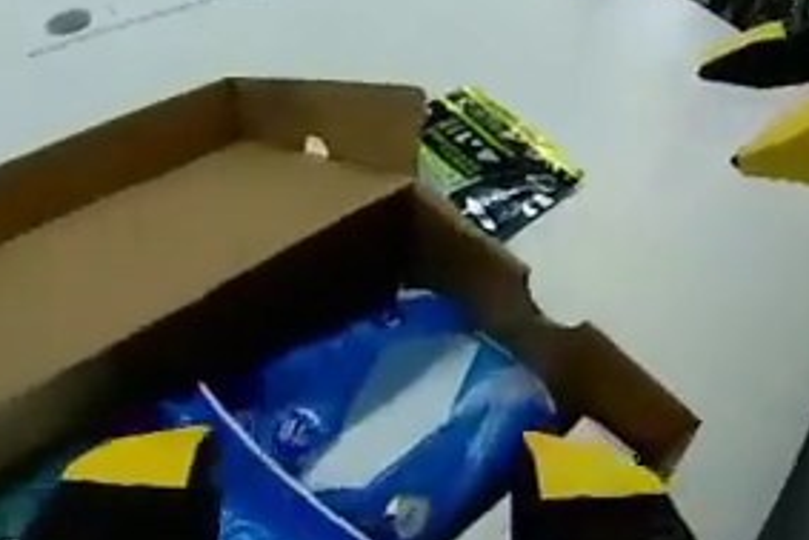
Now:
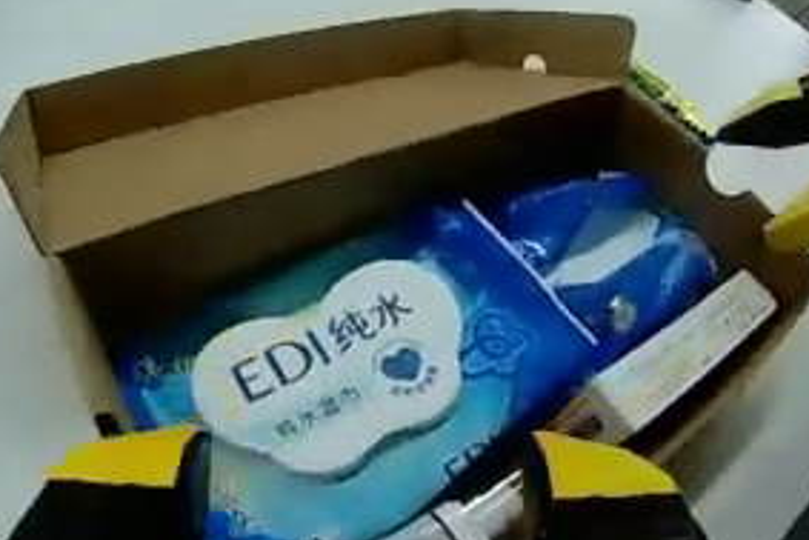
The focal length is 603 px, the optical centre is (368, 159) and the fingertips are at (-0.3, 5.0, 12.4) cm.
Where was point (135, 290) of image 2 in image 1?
out of view
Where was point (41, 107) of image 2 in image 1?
out of view
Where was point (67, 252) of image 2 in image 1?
out of view
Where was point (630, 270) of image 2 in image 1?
[414, 458]
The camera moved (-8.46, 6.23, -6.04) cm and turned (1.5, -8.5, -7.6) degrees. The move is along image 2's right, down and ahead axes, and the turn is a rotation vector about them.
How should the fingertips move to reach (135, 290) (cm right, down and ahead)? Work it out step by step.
Match in image 1: out of view, so can't triangulate
Depth ≈ 20.5 cm
Right of the camera ≈ -8.5 cm
Down from the camera ≈ 4.8 cm
From the fingertips = (right, down, depth) - fingertips = (-8.5, 4.8, 20.5) - (-0.3, 5.0, 12.4) = (-8.2, -0.2, 8.1) cm
Between the fingers? no
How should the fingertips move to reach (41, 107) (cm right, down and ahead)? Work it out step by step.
Match in image 1: out of view, so can't triangulate
Depth ≈ 29.6 cm
Right of the camera ≈ -18.0 cm
Down from the camera ≈ -2.9 cm
From the fingertips = (right, down, depth) - fingertips = (-18.0, -2.9, 29.6) - (-0.3, 5.0, 12.4) = (-17.7, -7.9, 17.2) cm
Between the fingers? no
